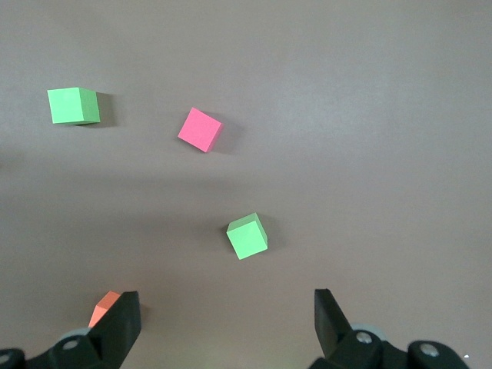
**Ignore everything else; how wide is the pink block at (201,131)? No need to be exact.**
6 centimeters.

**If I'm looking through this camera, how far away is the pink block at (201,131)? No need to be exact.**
54 centimeters.

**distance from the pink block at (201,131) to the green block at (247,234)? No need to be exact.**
21 centimeters.

